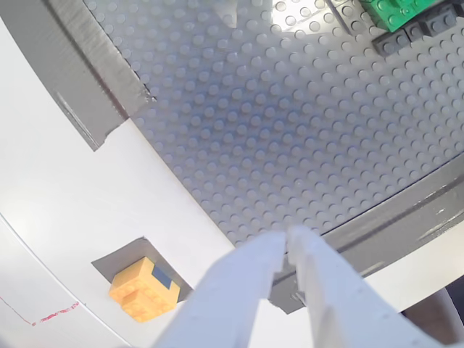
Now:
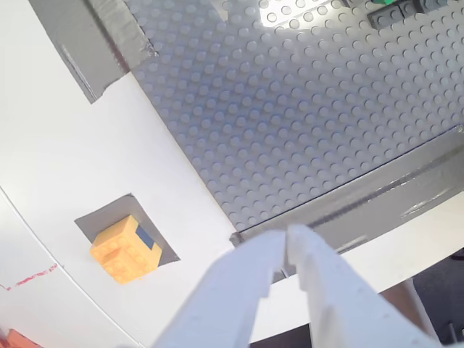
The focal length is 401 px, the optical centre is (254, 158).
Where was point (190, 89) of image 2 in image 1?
[192, 133]
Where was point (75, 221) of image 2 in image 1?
[92, 263]
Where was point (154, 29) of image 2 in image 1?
[148, 73]
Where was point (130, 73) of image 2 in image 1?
[130, 120]
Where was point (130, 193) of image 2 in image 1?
[142, 237]
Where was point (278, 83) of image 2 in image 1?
[283, 122]
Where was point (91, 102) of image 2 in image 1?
[94, 150]
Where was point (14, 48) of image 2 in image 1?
[10, 98]
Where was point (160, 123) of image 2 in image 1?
[166, 168]
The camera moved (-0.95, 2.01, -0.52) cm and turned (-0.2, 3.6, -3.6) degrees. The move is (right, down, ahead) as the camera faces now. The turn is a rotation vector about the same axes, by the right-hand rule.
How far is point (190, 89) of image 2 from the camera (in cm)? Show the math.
Same point in image 1: (192, 133)
Lens distortion: small
Corrected for the turn = (192, 133) rotated by (0.2, -3.6, 3.6) degrees = (168, 127)
Shift in y = 127 − 89 = 38 px
Pixels from centre = 127 − 158 = -31 px
Depth = (focal length × move down − pixels from centre × move ahead) ÷ shift = (401 × 2.01 − (-31) × (-0.52)) ÷ 38 = (806.01 − 16.12) ÷ 38 = 789.89 ÷ 38 = 20.8 cm
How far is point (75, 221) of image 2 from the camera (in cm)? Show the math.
Same point in image 1: (92, 263)
Lens distortion: too large to triangulate
Depth ≈ 23.3 cm
